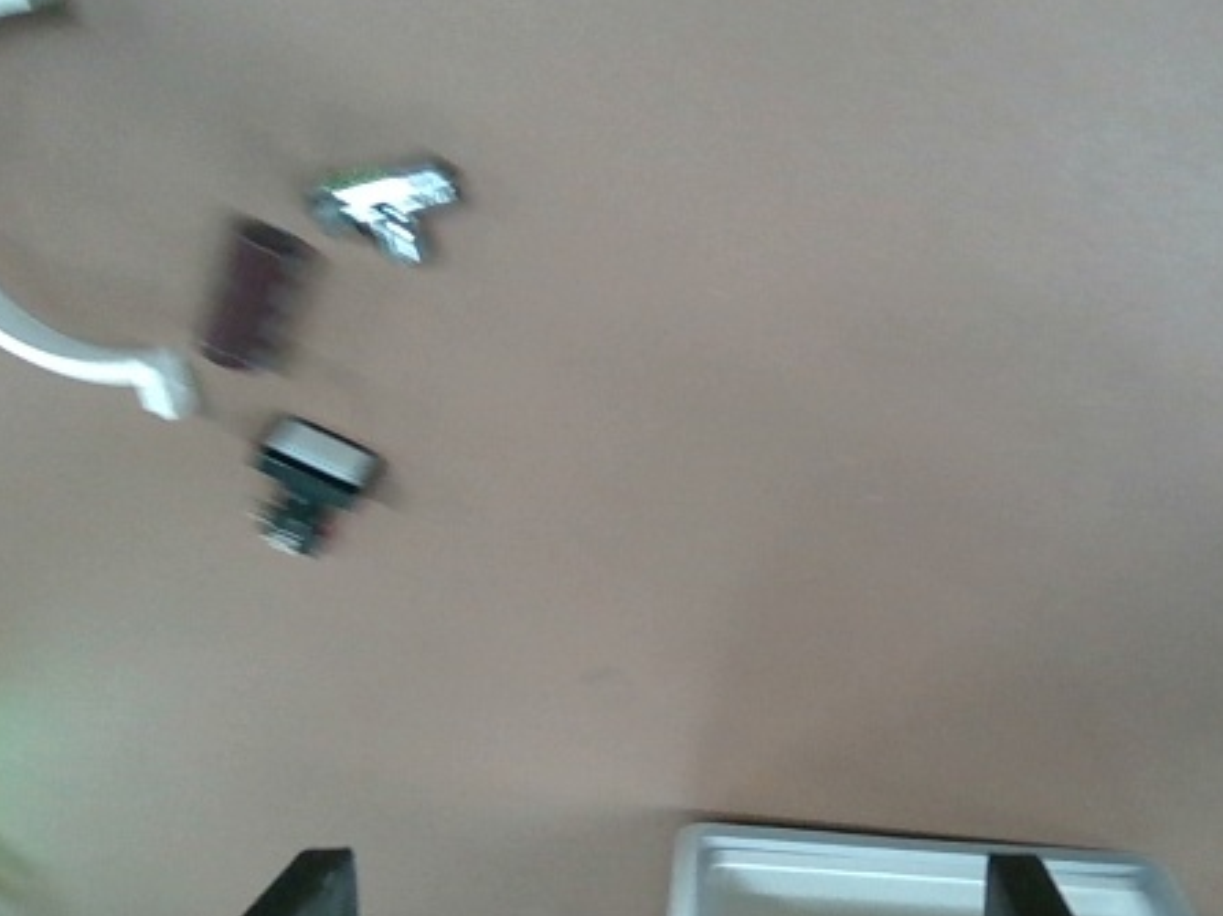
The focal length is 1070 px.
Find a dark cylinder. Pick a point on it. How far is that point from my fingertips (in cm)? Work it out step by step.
Where the fingertips would meet: pixel (671, 912), depth ≈ 16.4 cm
Dark cylinder: pixel (259, 294), depth ≈ 45.6 cm
Forward = object depth − fingertip depth = 45.6 − 16.4 = 29.2 cm
Right of the fingertips ≈ -19.6 cm
Down from the fingertips ≈ -15.5 cm
Straight-line distance = √(forward² + right² + down²) = √(29.2² + (-19.6)² + (-15.5)²) = 38.4 cm
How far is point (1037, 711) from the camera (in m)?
0.59
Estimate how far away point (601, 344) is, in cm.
49.2
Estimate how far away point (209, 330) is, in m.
0.46
